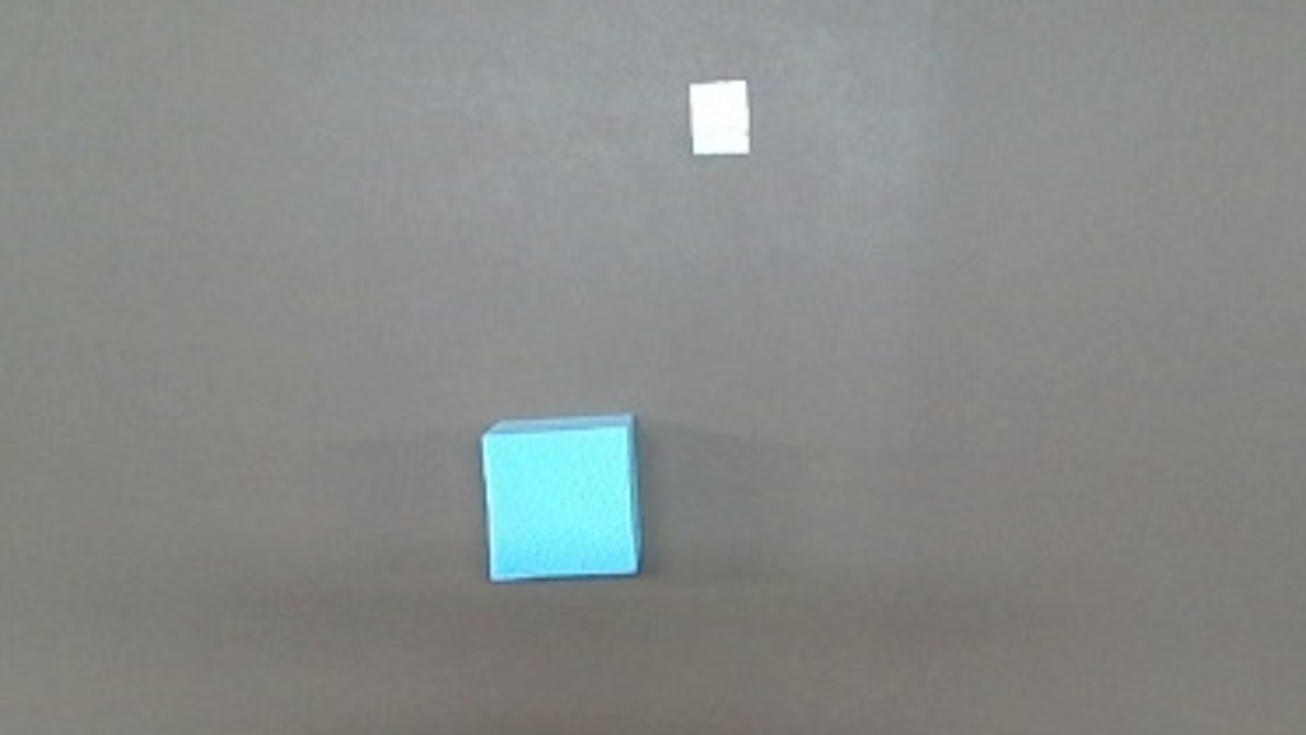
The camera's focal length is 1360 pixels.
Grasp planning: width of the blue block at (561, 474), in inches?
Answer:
2.3 inches
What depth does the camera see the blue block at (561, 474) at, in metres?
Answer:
0.547 metres
